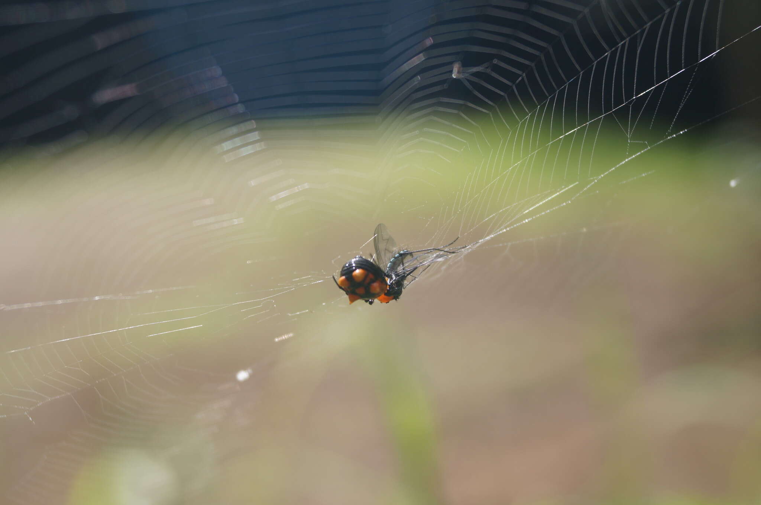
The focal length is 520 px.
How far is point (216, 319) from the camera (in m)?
0.075
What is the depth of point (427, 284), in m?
0.090
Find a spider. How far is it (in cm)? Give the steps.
Location: (387, 268)
Edges: (339, 288), (458, 238)
Size in pixels = sqrt((458 - 339)**2 + (288 - 238)**2) = 129 px
Real size ~ 1.7 cm
Depth = focal length * real size / size in pixels = 520 * 1.7 / 129 = 6.9 cm
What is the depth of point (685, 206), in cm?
9.8
